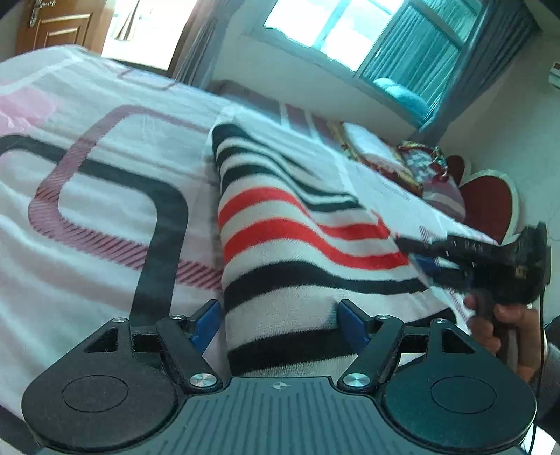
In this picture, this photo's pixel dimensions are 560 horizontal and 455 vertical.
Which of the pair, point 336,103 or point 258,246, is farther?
point 336,103

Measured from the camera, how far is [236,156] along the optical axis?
0.743ft

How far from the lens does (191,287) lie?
0.185 metres

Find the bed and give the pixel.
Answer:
(87,217)

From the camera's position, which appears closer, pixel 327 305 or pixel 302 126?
pixel 327 305

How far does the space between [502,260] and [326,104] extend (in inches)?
74.07

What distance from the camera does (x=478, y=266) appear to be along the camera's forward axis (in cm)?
21.6

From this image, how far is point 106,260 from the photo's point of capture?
159mm

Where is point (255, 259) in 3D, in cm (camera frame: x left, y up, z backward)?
(1.6, -1.0, -15.9)

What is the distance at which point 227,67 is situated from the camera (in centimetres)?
144.2

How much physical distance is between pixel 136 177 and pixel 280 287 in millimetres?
181

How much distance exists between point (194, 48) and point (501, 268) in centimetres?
175.9

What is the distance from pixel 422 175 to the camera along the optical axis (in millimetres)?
1570

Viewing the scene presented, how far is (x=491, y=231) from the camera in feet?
4.809

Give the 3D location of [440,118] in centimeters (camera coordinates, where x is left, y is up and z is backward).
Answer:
(-134.1, 106.2, -173.3)

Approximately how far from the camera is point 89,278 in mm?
146

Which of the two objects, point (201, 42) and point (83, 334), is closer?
point (83, 334)

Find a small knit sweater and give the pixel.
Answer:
(287, 252)

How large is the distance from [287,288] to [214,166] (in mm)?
198
